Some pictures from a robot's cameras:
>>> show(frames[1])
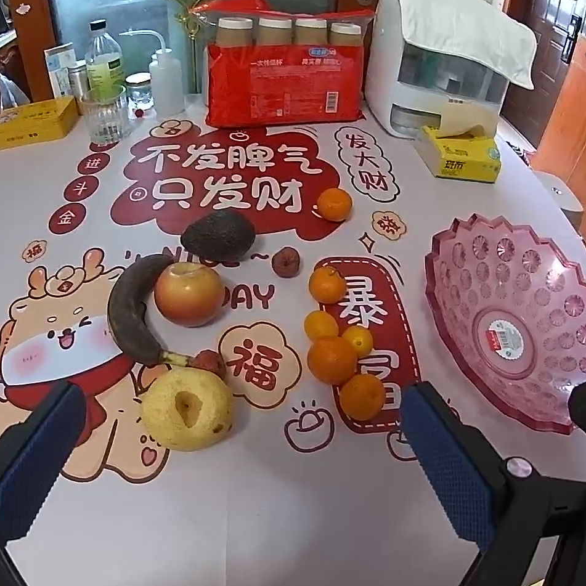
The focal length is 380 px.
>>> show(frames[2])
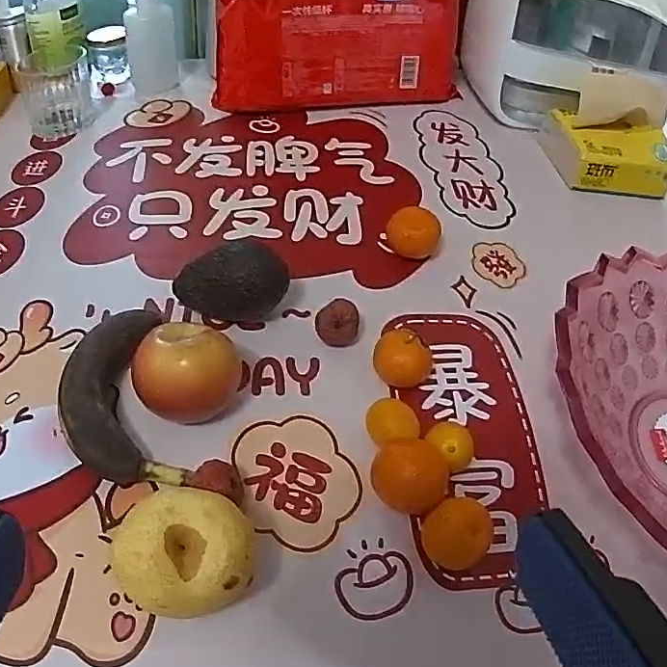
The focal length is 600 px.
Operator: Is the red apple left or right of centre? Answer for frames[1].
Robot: Left.
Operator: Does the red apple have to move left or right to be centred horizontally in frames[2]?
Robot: Right.
